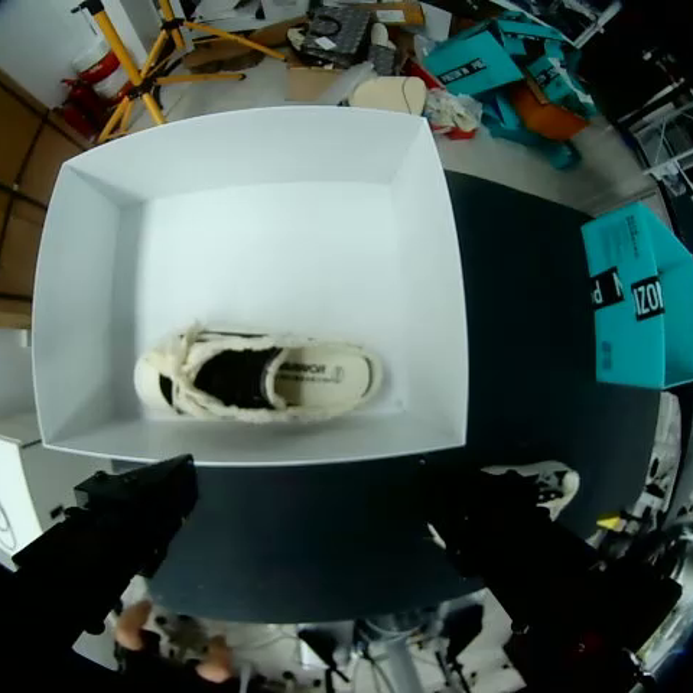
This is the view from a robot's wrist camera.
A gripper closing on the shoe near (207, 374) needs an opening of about 7.1 centimeters.
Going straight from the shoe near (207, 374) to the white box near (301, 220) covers 20.8 centimeters.
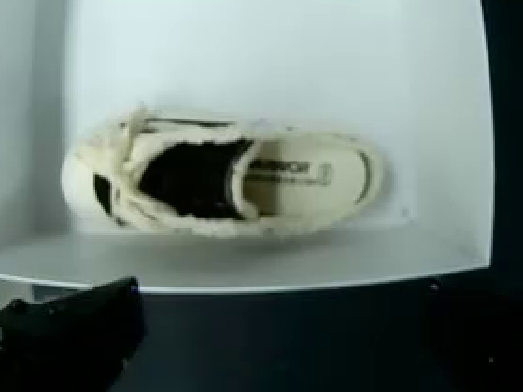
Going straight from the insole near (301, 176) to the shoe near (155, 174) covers 11.3 centimeters.
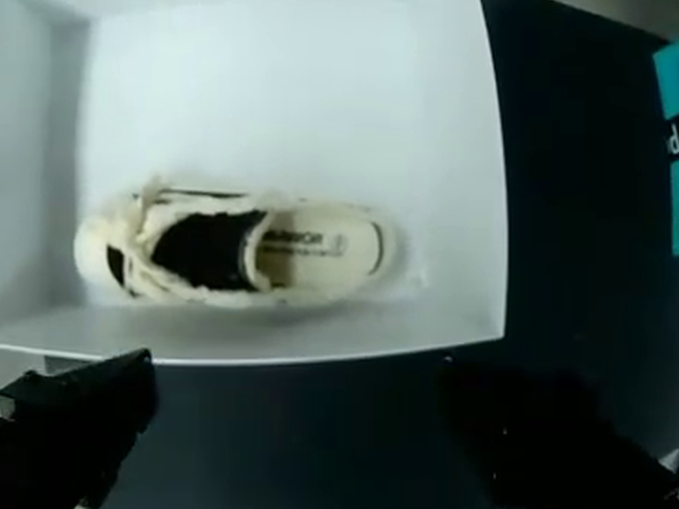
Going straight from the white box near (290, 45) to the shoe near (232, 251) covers 19.6 centimeters.
